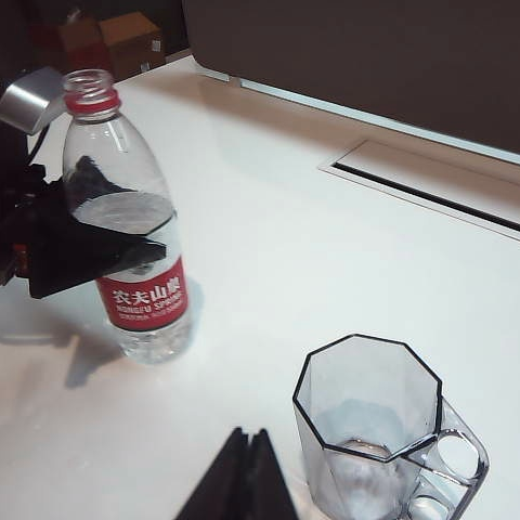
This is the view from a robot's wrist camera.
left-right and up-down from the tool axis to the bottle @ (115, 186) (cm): 11.3 to the left; 4.4 down
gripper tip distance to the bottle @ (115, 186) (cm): 25.9
